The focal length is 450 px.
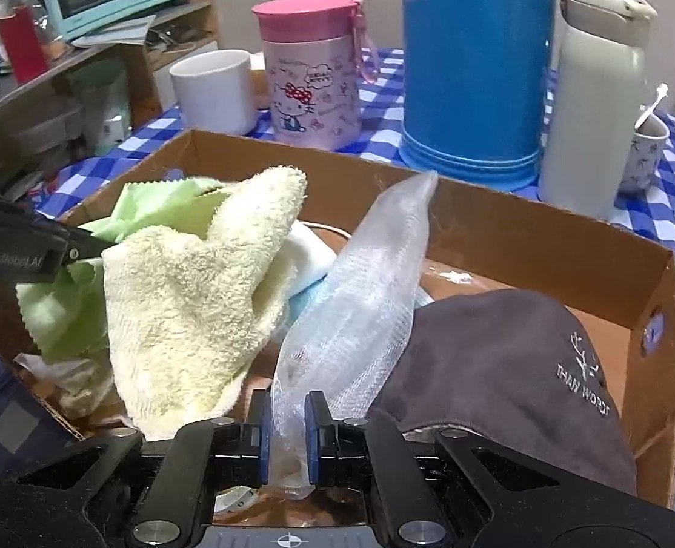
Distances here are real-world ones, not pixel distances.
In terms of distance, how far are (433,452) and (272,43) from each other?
14.42 inches

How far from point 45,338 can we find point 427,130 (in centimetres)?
31.3

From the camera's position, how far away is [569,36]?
25.2cm

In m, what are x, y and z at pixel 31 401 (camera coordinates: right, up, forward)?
(-0.183, -0.076, 0.220)

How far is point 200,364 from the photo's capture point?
0.591 ft

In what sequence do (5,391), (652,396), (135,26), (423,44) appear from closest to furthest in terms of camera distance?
(652,396) < (5,391) < (423,44) < (135,26)

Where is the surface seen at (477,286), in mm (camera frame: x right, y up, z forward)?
(86, -7, 271)

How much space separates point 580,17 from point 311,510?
32.9 centimetres

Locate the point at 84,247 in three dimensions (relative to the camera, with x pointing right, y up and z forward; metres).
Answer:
(-0.110, 0.012, 0.177)

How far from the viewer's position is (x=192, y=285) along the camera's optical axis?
18.0 centimetres

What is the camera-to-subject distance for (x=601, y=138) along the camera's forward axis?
0.28 m

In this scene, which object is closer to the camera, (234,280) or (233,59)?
(234,280)

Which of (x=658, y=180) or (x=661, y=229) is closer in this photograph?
(x=661, y=229)

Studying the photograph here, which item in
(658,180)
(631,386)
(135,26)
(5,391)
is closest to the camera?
(631,386)

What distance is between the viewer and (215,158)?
325 millimetres

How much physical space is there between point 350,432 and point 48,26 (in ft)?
3.34

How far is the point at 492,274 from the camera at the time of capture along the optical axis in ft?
0.89

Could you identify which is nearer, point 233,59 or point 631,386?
point 631,386

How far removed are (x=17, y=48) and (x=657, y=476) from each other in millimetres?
1014

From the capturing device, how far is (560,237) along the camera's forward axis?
233mm

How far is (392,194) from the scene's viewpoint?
0.21 metres

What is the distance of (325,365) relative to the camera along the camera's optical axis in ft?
0.48

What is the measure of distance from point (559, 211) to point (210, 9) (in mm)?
1206
